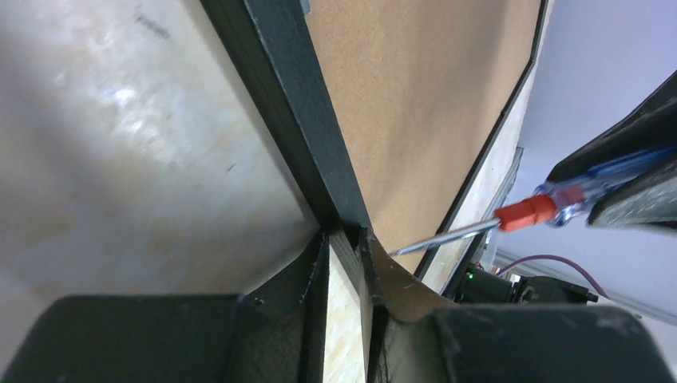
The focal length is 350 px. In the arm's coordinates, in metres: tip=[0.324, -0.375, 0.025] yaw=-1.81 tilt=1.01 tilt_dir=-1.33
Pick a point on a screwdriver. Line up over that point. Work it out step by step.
Screwdriver: pixel (563, 199)
Spot straight below the gripper: (343, 235)
Error right in the image ≈ 0.059 m
Error up in the image ≈ 0.015 m
Image right, in the arm's axes = (cos(yaw), sin(yaw)) = (cos(-1.81), sin(-1.81)) = (-0.237, -0.972)
Image up, in the arm's axes = (-sin(yaw), cos(yaw)) = (0.972, -0.237)
Move = error right × image right + error up × image up = 0.059 × (-0.237, -0.972) + 0.015 × (0.972, -0.237) = (0.001, -0.061) m
Goal = tip + move = (0.324, -0.375) + (0.001, -0.061) = (0.325, -0.436) m
Distance to move = √(0.001² + (-0.061)²) = 0.061 m
Already lined up (within 0.02 m)? 0.061 ≥ 0.02, so no
